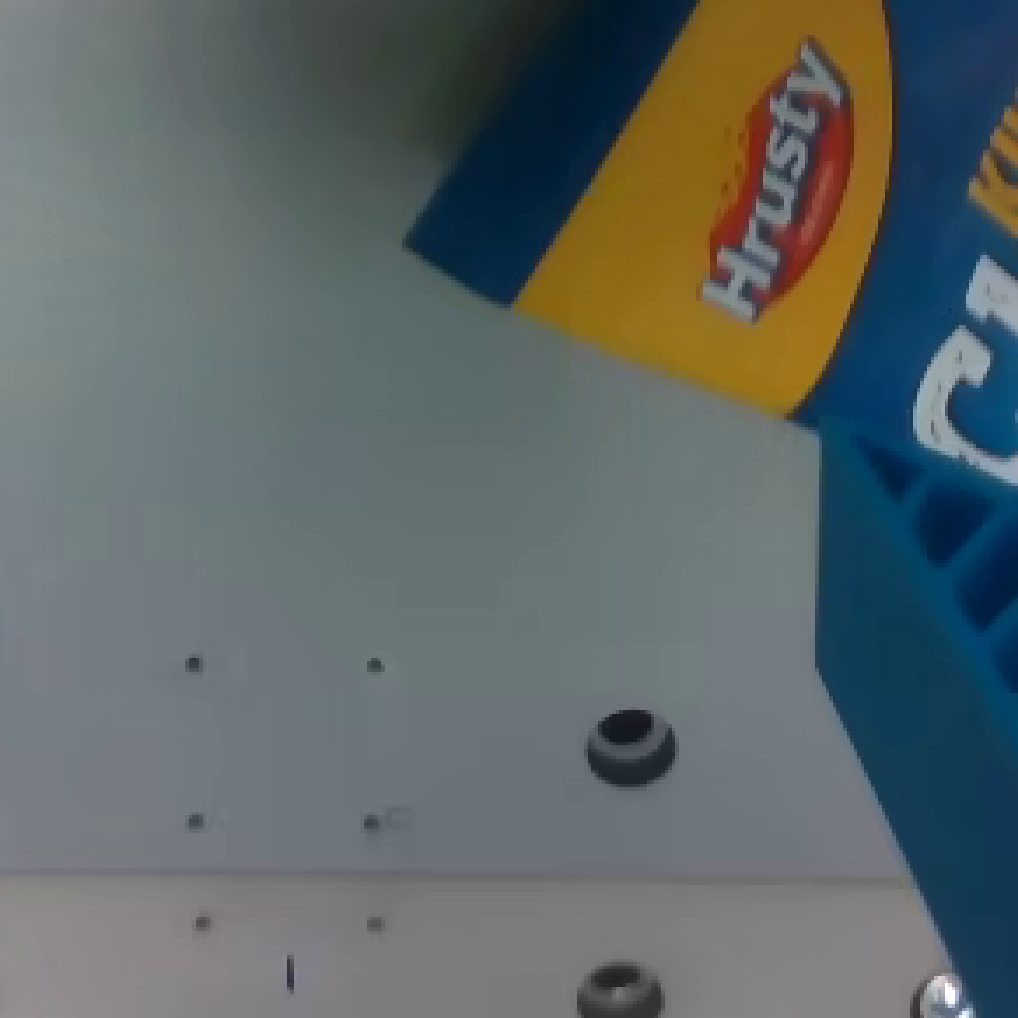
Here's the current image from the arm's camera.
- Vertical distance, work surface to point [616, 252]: 3.4 cm
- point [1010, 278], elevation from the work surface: 3.2 cm
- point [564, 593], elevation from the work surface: 0.0 cm
